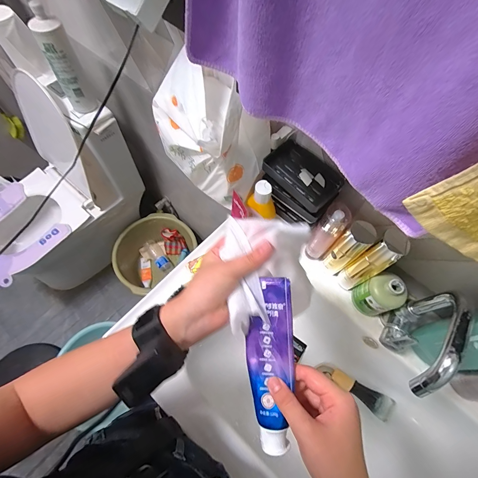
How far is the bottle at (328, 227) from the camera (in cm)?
56.7
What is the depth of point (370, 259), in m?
0.52
